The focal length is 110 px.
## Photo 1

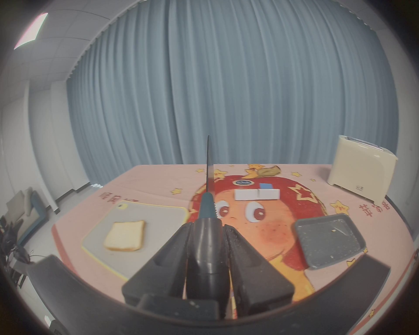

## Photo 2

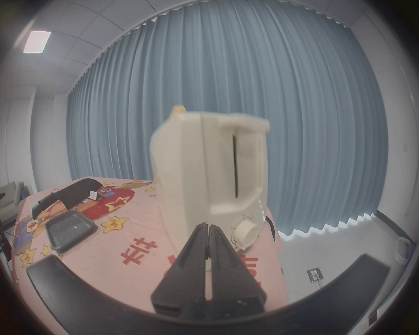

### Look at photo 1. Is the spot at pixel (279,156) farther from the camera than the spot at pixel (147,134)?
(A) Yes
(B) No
(B)

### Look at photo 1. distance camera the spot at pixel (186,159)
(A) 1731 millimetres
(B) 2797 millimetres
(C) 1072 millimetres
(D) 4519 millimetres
(C)

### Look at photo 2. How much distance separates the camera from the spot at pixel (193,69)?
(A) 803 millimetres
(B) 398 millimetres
(A)

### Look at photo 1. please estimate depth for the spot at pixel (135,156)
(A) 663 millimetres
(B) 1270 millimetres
(B)

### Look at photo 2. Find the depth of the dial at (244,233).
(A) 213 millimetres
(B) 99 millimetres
(B)

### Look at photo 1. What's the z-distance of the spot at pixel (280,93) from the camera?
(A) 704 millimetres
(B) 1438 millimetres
(A)

